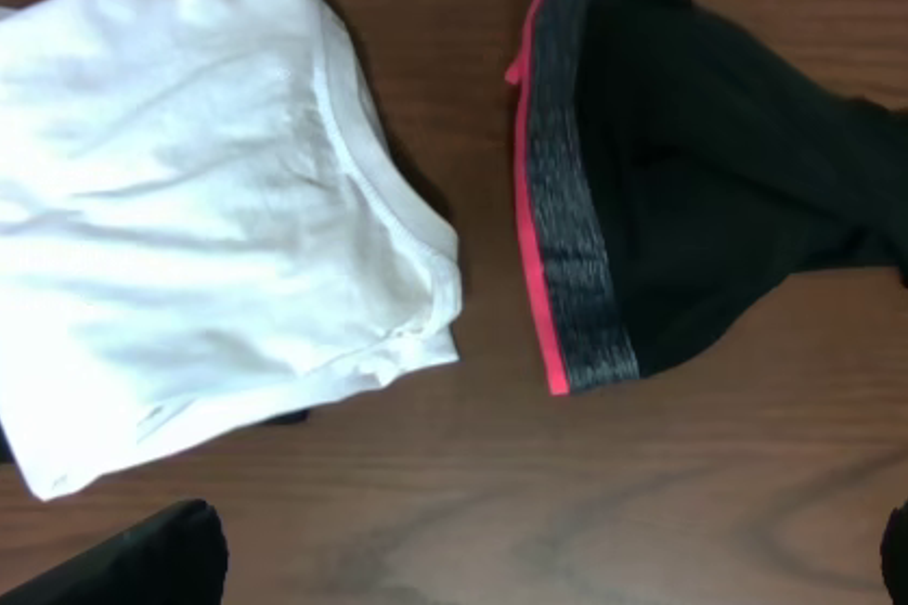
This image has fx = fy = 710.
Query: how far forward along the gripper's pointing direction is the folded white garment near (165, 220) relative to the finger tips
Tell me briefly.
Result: Approx. 21.1cm.
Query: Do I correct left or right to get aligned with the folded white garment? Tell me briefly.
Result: Left, that's it.
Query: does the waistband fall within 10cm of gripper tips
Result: no
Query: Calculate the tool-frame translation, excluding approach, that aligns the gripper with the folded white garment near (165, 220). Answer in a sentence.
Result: Shift 16.8cm to the left and 3.6cm down.
